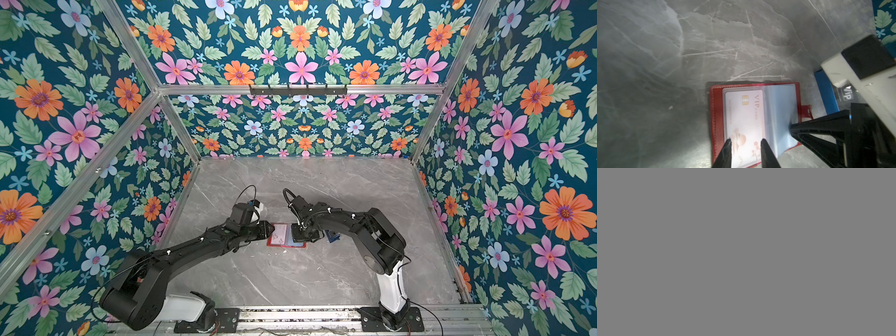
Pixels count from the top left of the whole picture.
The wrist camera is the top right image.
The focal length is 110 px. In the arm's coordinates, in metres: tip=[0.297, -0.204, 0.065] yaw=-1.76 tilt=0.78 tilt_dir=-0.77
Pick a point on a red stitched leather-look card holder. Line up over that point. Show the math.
Red stitched leather-look card holder: pixel (717, 119)
Spot straight below the gripper: (730, 130)
Offset right in the picture ≈ -0.017 m
Offset up in the picture ≈ 0.014 m
Picture right, in the arm's axes = (cos(yaw), sin(yaw)) = (cos(-1.76), sin(-1.76)) = (-0.188, -0.982)
Picture up, in the arm's axes = (-sin(yaw), cos(yaw)) = (0.982, -0.188)
Move = offset right * picture right + offset up * picture up = -0.017 * (-0.188, -0.982) + 0.014 * (0.982, -0.188) = (0.017, 0.014) m
Goal = tip + move = (0.297, -0.204) + (0.017, 0.014) = (0.314, -0.190) m
Distance to move = sqrt(0.017^2 + 0.014^2) = 0.022 m
Already lined up (within 0.02 m)? 0.022 >= 0.02, so no
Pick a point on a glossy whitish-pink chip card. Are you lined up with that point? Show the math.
Glossy whitish-pink chip card: pixel (743, 116)
Spot straight below the gripper: (730, 130)
Offset right in the picture ≈ 0.018 m
Offset up in the picture ≈ 0.015 m
Picture right, in the arm's axes = (cos(yaw), sin(yaw)) = (cos(-1.76), sin(-1.76)) = (-0.188, -0.982)
Picture up, in the arm's axes = (-sin(yaw), cos(yaw)) = (0.982, -0.188)
Move = offset right * picture right + offset up * picture up = 0.018 * (-0.188, -0.982) + 0.015 * (0.982, -0.188) = (0.011, -0.020) m
Goal = tip + move = (0.297, -0.204) + (0.011, -0.020) = (0.308, -0.224) m
Distance to move = sqrt(0.011^2 + (-0.020)^2) = 0.023 m
Lined up (within 0.02 m)? 0.023 >= 0.02, so no
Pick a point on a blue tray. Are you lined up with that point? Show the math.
Blue tray: pixel (825, 91)
Spot straight below the gripper: (730, 130)
Offset right in the picture ≈ 0.202 m
Offset up in the picture ≈ 0.049 m
Picture right, in the arm's axes = (cos(yaw), sin(yaw)) = (cos(-1.76), sin(-1.76)) = (-0.188, -0.982)
Picture up, in the arm's axes = (-sin(yaw), cos(yaw)) = (0.982, -0.188)
Move = offset right * picture right + offset up * picture up = 0.202 * (-0.188, -0.982) + 0.049 * (0.982, -0.188) = (0.010, -0.208) m
Goal = tip + move = (0.297, -0.204) + (0.010, -0.208) = (0.307, -0.412) m
Distance to move = sqrt(0.010^2 + (-0.208)^2) = 0.208 m
Lined up (within 0.02 m)? 0.208 >= 0.02, so no
